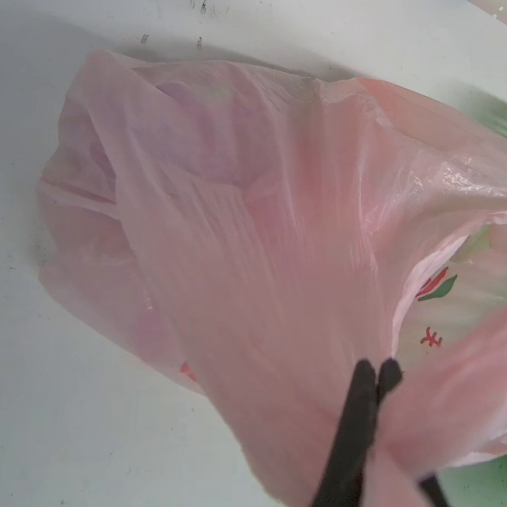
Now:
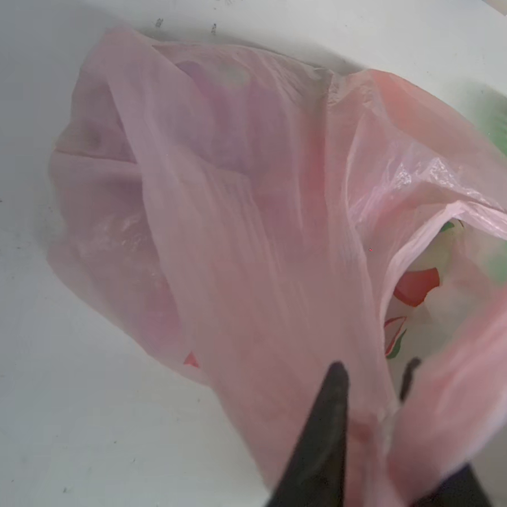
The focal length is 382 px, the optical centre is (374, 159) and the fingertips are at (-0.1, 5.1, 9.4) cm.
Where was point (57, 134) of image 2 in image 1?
[44, 158]
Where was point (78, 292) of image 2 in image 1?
[71, 308]
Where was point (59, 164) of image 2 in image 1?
[45, 189]
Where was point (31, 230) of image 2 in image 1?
[23, 250]
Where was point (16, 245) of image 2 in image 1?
[7, 265]
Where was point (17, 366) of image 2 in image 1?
[13, 382]
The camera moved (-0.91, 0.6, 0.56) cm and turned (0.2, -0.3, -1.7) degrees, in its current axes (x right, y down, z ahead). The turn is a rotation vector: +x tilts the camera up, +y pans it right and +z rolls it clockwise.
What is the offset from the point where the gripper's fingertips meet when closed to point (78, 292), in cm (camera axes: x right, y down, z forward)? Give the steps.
In image 1: (71, 308)
Lens distortion: small
Without the rotation = (71, 308) rotated by (-0.2, 0.3, 1.7) degrees = (70, 300)
Disparity in x = 70 - 78 = -8 px, too small to triangulate
Depth ~ 21.2 cm
Right of the camera ~ -16.5 cm
Down from the camera ~ 6.9 cm
Offset = (right, down, depth) - fingertips = (-16.5, 6.9, 21.2) - (-0.1, 5.1, 9.4) = (-16.4, 1.8, 11.8) cm
Is that point where the fingertips would close? no
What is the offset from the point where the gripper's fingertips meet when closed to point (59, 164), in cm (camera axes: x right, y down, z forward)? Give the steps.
In image 1: (45, 189)
Lens distortion: small, but non-square pixels can throw off triangulation
Depth ~ 22.0 cm
Right of the camera = (x - centre x) * depth / focal length = (59 - 374) * 22.0 / 382 = -18.1 cm
Down from the camera = (y - centre y) * depth / focal length = (164 - 159) * 22.0 / 382 = 0.3 cm
Offset = (right, down, depth) - fingertips = (-18.1, 0.3, 22.0) - (-0.1, 5.1, 9.4) = (-18.0, -4.8, 12.6) cm
Is that point where the fingertips would close? no
